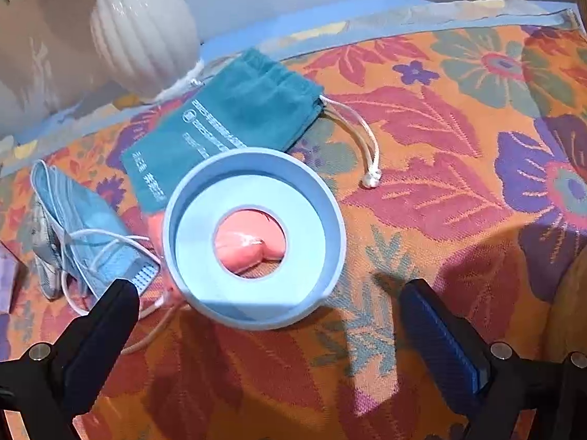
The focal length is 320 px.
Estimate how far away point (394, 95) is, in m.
0.178
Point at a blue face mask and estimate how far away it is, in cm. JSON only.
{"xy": [96, 248], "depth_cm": 14.0}
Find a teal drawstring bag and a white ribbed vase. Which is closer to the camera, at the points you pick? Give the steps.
Teal drawstring bag: pixel (256, 102), depth ~ 18.9 cm
White ribbed vase: pixel (143, 27), depth ~ 21.5 cm
Comparison: 18.9 < 21.5
Closer: teal drawstring bag
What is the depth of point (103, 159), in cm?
23.9
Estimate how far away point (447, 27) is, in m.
0.209
